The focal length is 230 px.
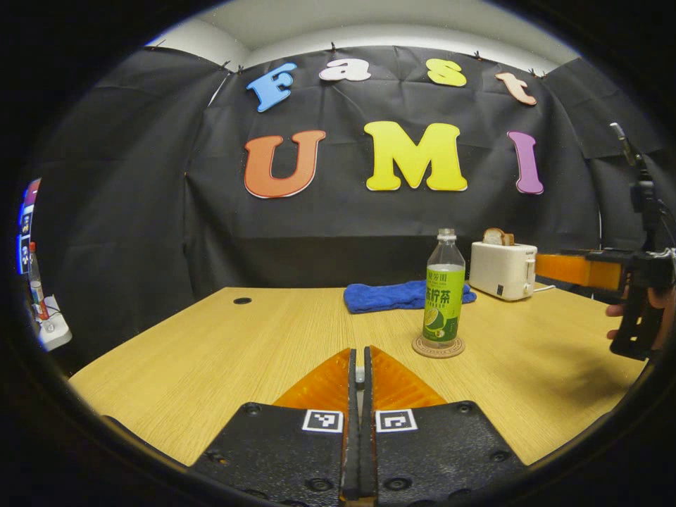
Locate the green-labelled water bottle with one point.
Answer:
(444, 296)

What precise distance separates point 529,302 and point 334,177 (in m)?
0.711

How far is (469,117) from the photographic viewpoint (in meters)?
0.573

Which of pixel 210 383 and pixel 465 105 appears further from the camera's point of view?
pixel 465 105

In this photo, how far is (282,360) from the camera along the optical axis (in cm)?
28.2

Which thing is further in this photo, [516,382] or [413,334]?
[413,334]

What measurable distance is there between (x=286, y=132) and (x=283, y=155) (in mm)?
124

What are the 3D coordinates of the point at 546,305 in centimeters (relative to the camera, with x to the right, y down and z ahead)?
(51.2, 14.9, 35.5)

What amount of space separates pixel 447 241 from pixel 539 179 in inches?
27.61

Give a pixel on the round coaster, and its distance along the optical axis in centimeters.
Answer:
(437, 346), 28.4 centimeters

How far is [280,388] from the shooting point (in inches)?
8.52

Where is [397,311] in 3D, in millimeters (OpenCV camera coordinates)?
(130, 147, 466)

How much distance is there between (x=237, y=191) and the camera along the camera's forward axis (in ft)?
2.398

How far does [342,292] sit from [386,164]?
477 millimetres

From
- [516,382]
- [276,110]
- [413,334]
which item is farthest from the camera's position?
[276,110]

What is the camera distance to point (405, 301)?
0.486 meters

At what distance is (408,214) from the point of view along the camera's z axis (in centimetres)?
64.9

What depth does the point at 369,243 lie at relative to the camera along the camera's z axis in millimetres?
665

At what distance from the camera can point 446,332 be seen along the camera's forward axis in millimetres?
279
